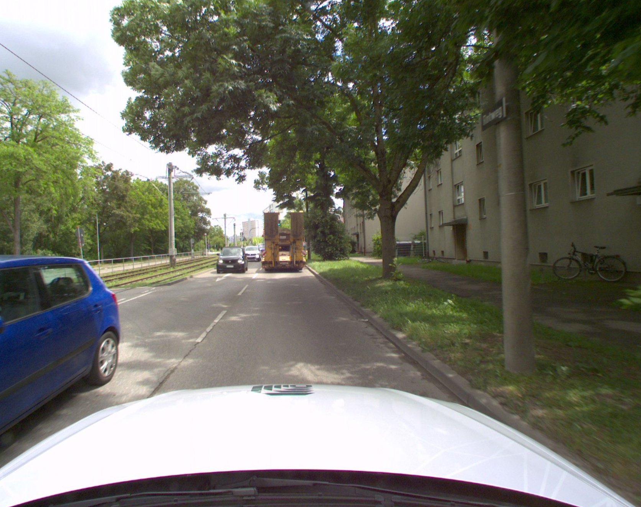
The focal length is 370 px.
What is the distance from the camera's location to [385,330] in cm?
651

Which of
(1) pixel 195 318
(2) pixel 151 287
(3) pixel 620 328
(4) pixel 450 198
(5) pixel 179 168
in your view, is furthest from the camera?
(5) pixel 179 168

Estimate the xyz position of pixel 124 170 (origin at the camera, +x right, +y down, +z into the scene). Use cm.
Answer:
(-2455, -1022, 4351)

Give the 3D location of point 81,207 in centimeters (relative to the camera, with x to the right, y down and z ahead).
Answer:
(-2587, -491, 3719)

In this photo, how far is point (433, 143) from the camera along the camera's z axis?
19.5 ft

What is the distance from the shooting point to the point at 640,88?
265cm

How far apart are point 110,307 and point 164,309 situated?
5.04m

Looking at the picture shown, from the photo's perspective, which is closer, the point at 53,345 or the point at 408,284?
the point at 53,345

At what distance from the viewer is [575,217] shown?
42.9 feet

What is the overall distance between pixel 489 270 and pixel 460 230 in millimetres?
9252

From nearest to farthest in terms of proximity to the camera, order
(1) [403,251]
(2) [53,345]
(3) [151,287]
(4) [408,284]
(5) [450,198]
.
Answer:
(2) [53,345]
(4) [408,284]
(3) [151,287]
(5) [450,198]
(1) [403,251]

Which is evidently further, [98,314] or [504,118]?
[504,118]

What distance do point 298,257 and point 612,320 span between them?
15.6 metres

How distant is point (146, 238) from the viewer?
66.2m

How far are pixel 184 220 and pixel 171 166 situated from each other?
46.5m

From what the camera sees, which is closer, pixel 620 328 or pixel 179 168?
pixel 620 328

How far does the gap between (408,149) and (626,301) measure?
406 cm

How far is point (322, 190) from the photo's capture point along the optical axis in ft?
113

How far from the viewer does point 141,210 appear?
48882 mm

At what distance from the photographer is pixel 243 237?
5575 centimetres

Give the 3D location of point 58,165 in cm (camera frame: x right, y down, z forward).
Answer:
(-2016, -663, 2615)

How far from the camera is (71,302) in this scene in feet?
11.0

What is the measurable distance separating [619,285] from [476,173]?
1964 centimetres
